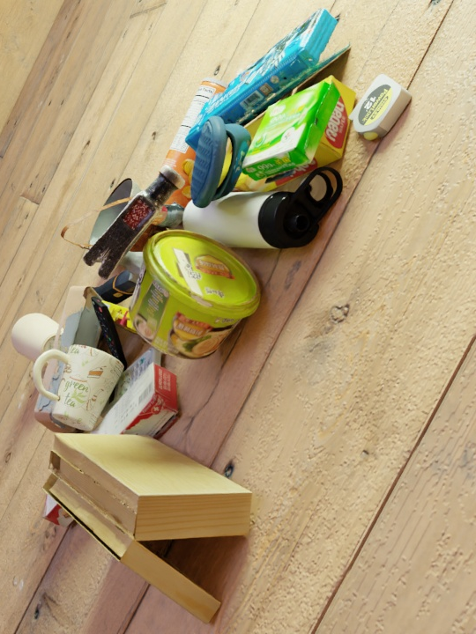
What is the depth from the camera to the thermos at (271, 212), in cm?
96.3
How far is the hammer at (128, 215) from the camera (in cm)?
100.0
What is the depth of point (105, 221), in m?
1.09
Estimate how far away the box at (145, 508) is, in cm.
86.2
